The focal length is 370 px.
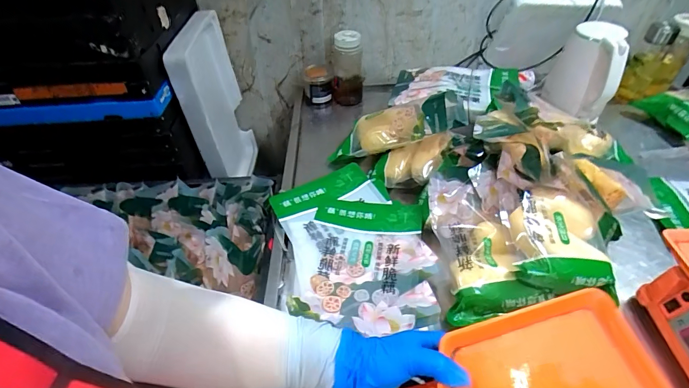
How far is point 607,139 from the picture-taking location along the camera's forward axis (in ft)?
2.395

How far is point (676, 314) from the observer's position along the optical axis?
1.718 ft

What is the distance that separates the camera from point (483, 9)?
1044mm

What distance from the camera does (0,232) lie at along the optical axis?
0.641 ft

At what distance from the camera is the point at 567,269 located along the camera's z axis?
20.91 inches

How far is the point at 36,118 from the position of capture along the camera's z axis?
754mm

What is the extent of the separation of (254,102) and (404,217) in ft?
2.332

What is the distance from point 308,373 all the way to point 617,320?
1.039ft

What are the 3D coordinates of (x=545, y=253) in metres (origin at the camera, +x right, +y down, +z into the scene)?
(0.296, 0.088, 0.542)

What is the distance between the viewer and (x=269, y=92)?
1152 millimetres

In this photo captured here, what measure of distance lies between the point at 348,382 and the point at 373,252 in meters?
0.297

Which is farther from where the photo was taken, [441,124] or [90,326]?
[441,124]

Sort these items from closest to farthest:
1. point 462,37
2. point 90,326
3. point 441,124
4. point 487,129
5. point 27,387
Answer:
point 27,387 → point 90,326 → point 487,129 → point 441,124 → point 462,37

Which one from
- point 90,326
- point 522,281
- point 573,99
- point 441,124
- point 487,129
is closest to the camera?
point 90,326

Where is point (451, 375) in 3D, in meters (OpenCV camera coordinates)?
(0.098, 0.165, 0.335)

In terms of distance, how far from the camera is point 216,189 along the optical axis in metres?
0.797

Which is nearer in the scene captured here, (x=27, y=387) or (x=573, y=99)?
(x=27, y=387)

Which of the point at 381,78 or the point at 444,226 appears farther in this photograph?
the point at 381,78

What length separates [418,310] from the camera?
0.554 meters

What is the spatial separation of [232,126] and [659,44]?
122.6 centimetres

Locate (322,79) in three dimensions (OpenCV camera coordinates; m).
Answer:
(-0.060, -0.317, 1.016)

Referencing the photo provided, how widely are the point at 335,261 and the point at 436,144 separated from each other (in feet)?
1.035

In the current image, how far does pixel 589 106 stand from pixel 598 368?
72.8 centimetres
